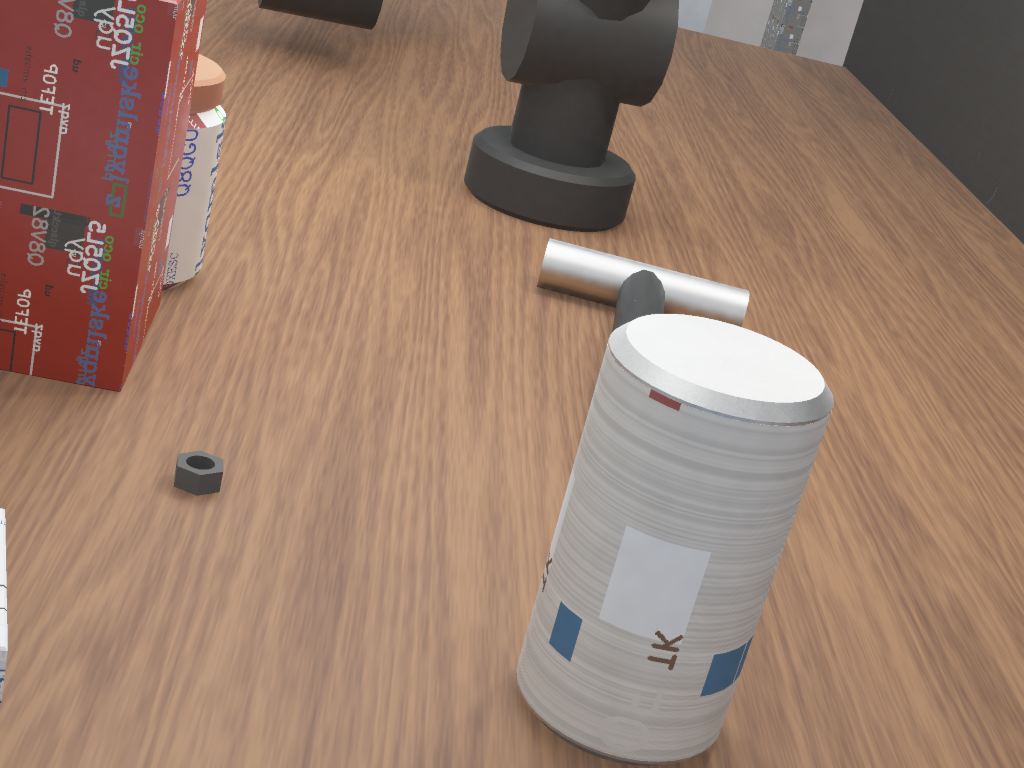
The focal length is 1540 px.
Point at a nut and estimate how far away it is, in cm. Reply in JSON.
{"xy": [198, 473], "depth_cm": 53.9}
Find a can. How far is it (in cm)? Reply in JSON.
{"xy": [669, 536], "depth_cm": 42.3}
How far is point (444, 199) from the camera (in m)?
0.935
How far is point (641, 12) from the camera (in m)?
0.902
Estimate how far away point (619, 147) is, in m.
1.162
